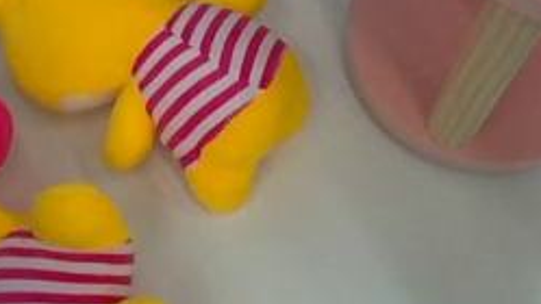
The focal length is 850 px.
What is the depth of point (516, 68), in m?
0.422
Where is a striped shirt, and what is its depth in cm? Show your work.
Location: (209, 64)
Opposite edges: (153, 121), (251, 20)
Size in pixels = √((251 - 153)² + (121 - 20)²) = 141 px
Physical size ≈ 7.7 cm
Depth = focal length × physical size / size in pixels = 850 × 7.7 / 141 = 46.4 cm
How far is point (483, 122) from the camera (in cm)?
48.1
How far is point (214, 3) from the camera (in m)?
0.478
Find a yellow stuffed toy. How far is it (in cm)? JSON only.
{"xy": [103, 14], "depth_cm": 44.5}
